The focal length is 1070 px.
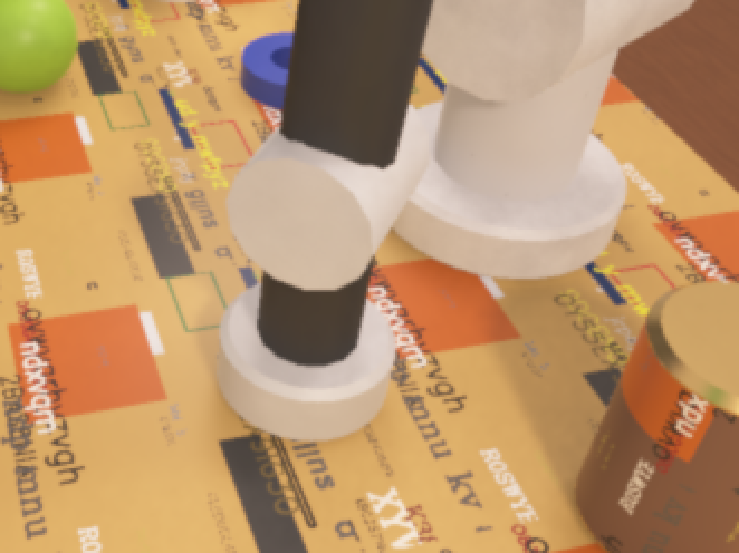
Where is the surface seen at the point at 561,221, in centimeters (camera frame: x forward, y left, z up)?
(60.0, -9.9, 2.9)

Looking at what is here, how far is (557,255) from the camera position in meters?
0.60

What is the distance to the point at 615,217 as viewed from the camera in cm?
61.9

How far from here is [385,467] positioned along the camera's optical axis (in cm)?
50.0

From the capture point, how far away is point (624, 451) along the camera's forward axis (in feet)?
1.49

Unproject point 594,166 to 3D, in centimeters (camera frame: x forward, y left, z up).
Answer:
(64.4, -12.4, 6.3)

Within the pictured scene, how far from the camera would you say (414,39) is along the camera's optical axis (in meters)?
0.39

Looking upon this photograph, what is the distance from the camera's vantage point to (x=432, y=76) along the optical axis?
765 mm

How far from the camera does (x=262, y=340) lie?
497 millimetres

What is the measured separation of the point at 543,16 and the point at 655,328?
0.526 feet

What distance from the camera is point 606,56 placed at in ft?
1.85
